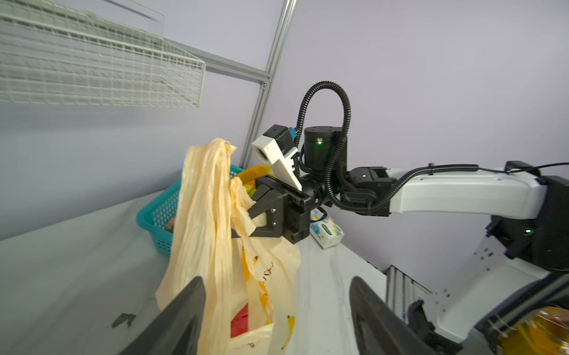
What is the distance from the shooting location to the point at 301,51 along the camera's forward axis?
727 millimetres

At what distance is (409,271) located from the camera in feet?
2.332

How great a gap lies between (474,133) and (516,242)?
37.1 cm

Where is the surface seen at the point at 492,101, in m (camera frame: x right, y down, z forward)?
(0.551, -0.177, 0.515)

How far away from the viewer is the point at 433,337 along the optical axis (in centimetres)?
36.7

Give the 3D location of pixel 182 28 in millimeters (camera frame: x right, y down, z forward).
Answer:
(-227, -321, 470)

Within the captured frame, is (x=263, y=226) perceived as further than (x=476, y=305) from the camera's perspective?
No

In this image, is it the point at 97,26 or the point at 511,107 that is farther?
the point at 511,107

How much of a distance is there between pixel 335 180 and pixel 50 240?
57.4cm

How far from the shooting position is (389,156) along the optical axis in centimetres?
66.1

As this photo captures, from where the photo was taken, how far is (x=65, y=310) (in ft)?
1.087

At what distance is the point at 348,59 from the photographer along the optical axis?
0.657m

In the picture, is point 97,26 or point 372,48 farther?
point 372,48

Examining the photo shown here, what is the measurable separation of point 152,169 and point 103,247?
229 millimetres

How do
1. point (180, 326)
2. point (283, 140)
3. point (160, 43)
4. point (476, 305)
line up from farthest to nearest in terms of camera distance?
1. point (160, 43)
2. point (476, 305)
3. point (283, 140)
4. point (180, 326)

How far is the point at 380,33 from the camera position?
0.600m

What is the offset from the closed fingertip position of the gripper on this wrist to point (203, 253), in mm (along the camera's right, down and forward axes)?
(-55, 4, 54)

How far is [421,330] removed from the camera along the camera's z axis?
0.389 metres

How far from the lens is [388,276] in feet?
2.274

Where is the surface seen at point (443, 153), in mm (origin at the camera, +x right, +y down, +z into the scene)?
(484, -58, 590)

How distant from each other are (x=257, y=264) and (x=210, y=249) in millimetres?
150

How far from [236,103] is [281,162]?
566mm

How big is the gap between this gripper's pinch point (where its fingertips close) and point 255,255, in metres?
0.200

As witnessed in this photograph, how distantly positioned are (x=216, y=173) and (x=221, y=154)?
15mm

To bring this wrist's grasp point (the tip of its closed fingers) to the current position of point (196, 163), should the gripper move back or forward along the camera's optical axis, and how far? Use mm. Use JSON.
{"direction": "forward", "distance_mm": 71}

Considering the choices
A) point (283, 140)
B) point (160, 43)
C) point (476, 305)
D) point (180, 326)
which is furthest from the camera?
point (160, 43)

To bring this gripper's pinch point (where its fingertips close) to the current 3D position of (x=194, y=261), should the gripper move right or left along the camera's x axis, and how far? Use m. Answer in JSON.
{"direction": "left", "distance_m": 0.062}
